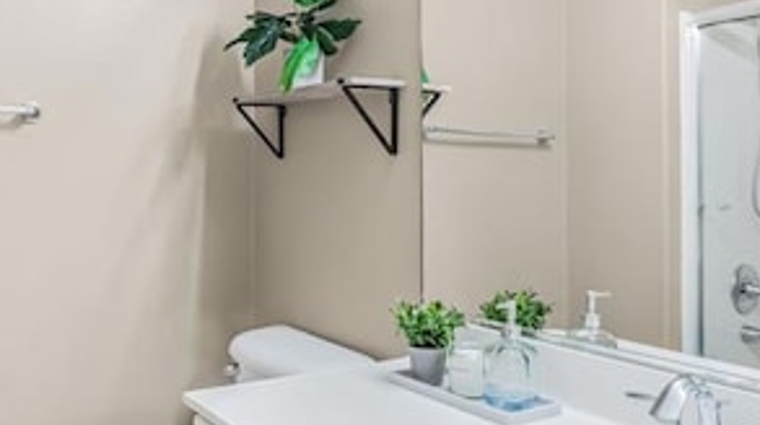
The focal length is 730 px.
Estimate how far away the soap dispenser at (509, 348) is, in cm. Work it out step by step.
Edges: (506, 299), (520, 411)
Physical size ≈ 19.6 cm
Apparent size = √((520 - 506)² + (411 - 299)²) = 113 px
Depth = focal length · physical size / apparent size = 730 · 19.6 / 113 = 126.6 cm
